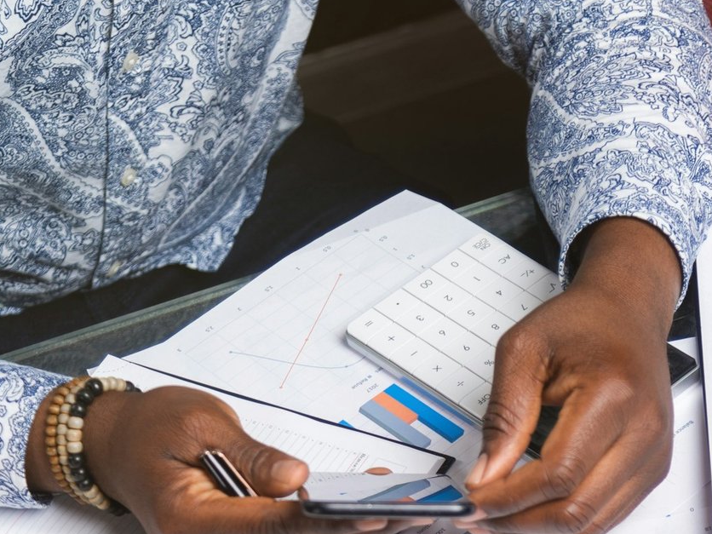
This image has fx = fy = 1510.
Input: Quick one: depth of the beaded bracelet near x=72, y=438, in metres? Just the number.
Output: 0.754
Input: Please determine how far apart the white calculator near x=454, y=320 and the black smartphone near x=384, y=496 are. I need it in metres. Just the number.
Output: 0.184
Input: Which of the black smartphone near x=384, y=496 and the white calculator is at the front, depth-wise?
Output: black smartphone
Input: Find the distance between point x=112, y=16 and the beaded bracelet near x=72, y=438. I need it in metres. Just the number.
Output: 0.290
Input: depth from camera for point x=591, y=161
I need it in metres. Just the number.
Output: 0.838
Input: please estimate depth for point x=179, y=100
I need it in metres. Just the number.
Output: 0.955
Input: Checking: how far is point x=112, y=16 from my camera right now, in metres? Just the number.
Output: 0.897
